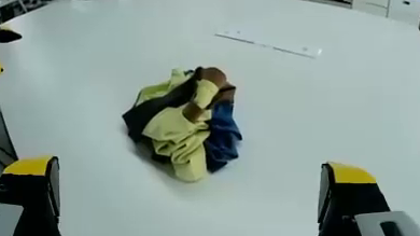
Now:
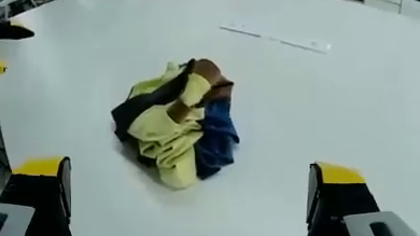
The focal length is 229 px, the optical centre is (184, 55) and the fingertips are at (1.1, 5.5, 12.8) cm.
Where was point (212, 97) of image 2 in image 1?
[217, 100]
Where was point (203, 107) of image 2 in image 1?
[210, 109]
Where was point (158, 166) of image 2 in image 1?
[173, 162]
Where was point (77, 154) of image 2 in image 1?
[89, 155]
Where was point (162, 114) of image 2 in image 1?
[177, 116]
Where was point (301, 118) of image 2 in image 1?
[297, 117]
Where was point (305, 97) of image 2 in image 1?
[300, 99]
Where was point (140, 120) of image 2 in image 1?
[155, 121]
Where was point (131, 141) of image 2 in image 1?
[145, 141]
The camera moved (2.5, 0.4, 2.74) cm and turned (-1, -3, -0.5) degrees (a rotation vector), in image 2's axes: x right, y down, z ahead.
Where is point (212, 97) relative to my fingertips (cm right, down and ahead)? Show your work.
Match in image 1: (217, 100)
Lens distortion: small
With the camera's turn undone = (217, 100) rotated by (1, 3, 0.5) degrees = (229, 97)
Parallax in x = 229 - 212 = 17 px
Pixels from centre = 229 - 184 = 45 px
Depth = (focal length * move right - pixels from centre * move ahead) / parallax = (229 * 2.5 - 45 * 2.74) / 17 = (572.5 - 123.3) / 17 = 449.2 / 17 = 26.4 cm
Right of the camera = (x - centre x) * depth / focal length = (212 - 184) * 26.4 / 229 = 3.2 cm
Down from the camera = (y - centre y) * depth / focal length = (97 - 55) * 26.4 / 229 = 4.8 cm
Offset = (right, down, depth) - fingertips = (3.2, 4.8, 26.4) - (1.1, 5.5, 12.8) = (2.1, -0.7, 13.6) cm
Between the fingers? no
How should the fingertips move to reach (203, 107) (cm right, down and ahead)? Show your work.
Match in image 1: (210, 109)
Lens distortion: small
With the camera's turn undone = (210, 109) rotated by (1, 3, 0.5) degrees = (222, 105)
Parallax in x = 222 - 203 = 19 px
Pixels from centre = 222 - 184 = 38 px
Depth = (focal length * move right - pixels from centre * move ahead) / parallax = (229 * 2.5 - 38 * 2.74) / 19 = (572.5 - 104.12) / 19 = 468.38 / 19 = 24.7 cm
Right of the camera = (x - centre x) * depth / focal length = (203 - 184) * 24.7 / 229 = 2.0 cm
Down from the camera = (y - centre y) * depth / focal length = (107 - 55) * 24.7 / 229 = 5.6 cm
Offset = (right, down, depth) - fingertips = (2.0, 5.6, 24.7) - (1.1, 5.5, 12.8) = (0.9, 0.1, 11.9) cm
Between the fingers? no
